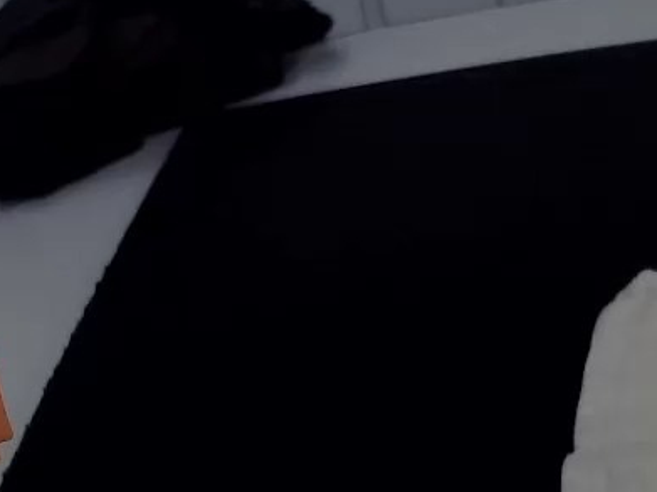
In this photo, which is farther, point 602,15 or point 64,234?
point 602,15

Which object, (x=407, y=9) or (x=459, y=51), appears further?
(x=407, y=9)

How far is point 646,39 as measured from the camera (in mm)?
848

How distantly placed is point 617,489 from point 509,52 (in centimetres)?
65.7

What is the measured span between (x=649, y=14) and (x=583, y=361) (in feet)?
2.156

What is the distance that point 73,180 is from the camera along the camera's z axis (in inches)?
34.36

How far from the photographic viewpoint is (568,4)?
1.057 metres

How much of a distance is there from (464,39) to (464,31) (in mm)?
33

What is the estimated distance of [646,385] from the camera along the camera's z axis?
408 mm

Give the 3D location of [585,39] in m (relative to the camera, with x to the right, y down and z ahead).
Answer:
(0.269, -0.216, 0.924)

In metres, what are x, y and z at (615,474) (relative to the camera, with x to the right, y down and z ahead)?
(0.120, 0.097, 0.364)

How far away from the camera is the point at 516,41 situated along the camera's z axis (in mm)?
961

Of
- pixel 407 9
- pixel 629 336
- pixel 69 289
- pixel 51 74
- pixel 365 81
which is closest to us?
pixel 629 336

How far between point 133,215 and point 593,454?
0.456m

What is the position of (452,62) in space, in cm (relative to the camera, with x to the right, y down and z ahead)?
(12.8, -18.9, 94.0)

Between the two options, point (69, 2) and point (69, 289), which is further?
point (69, 2)

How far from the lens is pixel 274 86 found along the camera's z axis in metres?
0.994

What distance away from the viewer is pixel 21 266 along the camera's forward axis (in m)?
0.724

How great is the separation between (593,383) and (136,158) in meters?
0.588

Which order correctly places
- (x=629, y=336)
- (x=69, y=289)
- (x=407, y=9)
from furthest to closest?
(x=407, y=9) → (x=69, y=289) → (x=629, y=336)

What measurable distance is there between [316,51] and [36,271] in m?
0.507

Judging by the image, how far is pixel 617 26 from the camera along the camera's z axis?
3.100ft

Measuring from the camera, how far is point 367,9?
362.2 cm
